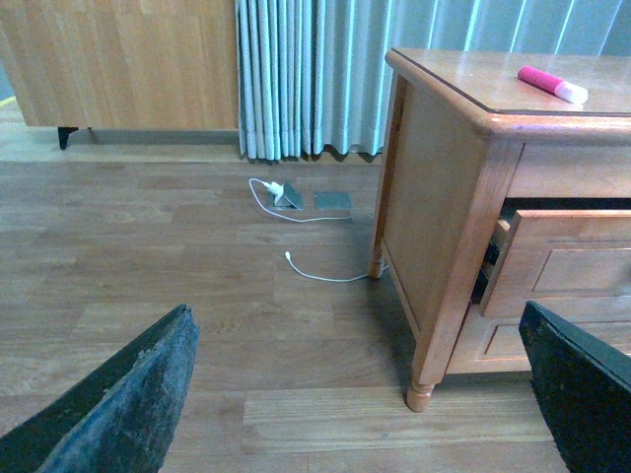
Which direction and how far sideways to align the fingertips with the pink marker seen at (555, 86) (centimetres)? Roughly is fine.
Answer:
25 cm to the right
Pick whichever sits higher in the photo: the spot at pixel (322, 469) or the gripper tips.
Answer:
the gripper tips
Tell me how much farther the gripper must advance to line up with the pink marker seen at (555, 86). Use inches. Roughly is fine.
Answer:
15 in
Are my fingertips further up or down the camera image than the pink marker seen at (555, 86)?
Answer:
down
